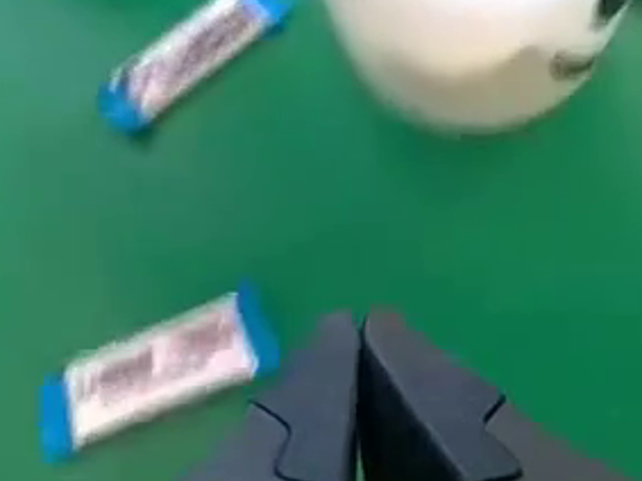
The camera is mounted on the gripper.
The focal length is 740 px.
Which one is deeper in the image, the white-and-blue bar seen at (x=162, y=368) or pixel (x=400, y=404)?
The white-and-blue bar seen at (x=162, y=368) is deeper.
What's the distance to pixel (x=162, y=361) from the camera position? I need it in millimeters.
It's about 273 millimeters away.
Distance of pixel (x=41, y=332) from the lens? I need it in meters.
Roughly 0.294 meters from the viewpoint.
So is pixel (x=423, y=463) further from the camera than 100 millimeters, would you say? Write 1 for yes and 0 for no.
0
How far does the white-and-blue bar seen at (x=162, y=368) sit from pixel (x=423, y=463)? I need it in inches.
roughly 8.4 inches
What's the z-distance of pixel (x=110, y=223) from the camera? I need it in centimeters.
About 31.0 centimeters.
